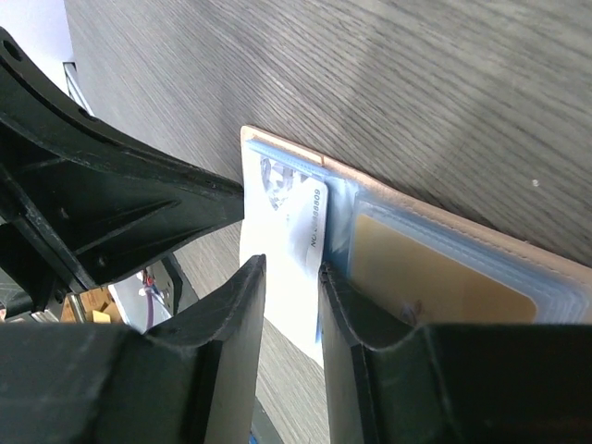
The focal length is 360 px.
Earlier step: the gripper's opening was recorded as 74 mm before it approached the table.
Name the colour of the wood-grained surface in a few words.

Grey

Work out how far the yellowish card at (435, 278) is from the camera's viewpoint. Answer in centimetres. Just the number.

10.7

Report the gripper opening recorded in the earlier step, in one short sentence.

The recorded gripper opening was 74 mm.

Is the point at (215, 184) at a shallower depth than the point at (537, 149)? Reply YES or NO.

NO.

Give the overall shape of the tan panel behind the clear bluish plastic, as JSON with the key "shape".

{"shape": "rectangle with rounded corners"}

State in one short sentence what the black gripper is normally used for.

It is used for grasping and moving objects.

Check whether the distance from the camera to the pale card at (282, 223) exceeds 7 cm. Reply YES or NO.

YES.

